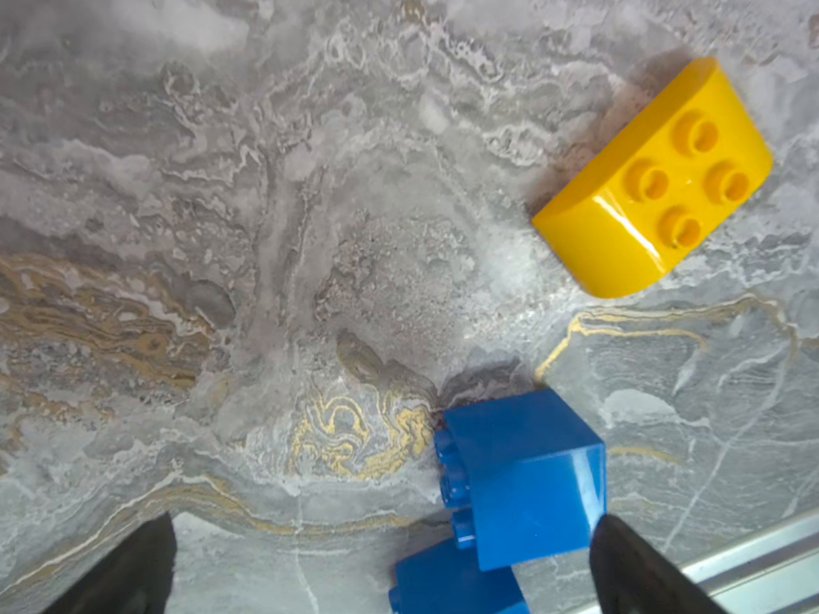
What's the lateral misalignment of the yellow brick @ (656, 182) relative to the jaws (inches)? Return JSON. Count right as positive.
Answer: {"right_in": 2.9}
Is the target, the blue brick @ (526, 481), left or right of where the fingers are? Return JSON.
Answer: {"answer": "right"}
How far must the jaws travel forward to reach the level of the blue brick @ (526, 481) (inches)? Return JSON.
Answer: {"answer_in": 1.0}
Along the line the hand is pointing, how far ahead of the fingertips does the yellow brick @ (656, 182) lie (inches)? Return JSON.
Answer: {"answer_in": 2.1}
